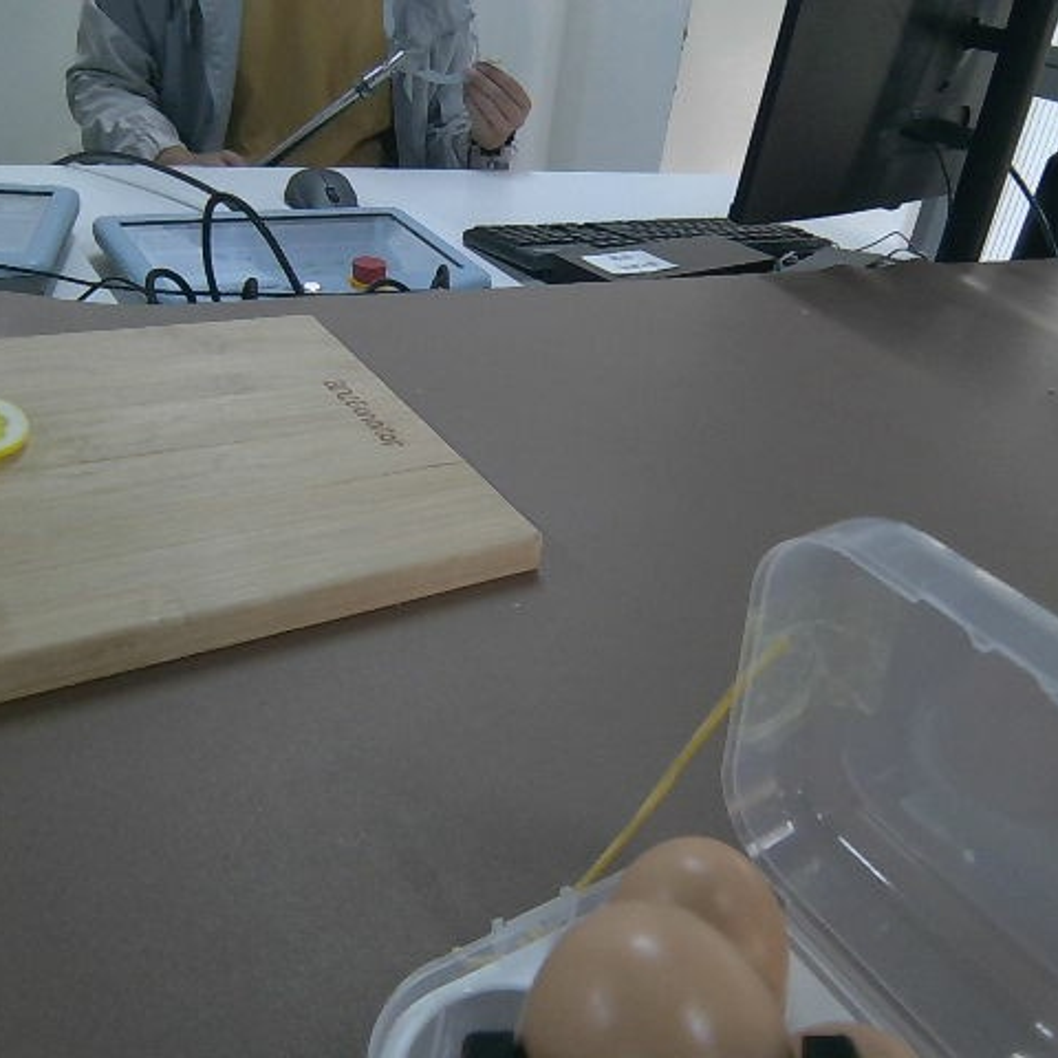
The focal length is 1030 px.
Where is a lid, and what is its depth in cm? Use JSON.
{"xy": [1015, 843], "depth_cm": 24.3}
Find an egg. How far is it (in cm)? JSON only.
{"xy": [642, 979], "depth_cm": 14.7}
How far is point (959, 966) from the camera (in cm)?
27.6
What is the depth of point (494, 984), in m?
0.216
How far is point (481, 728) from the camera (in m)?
0.330
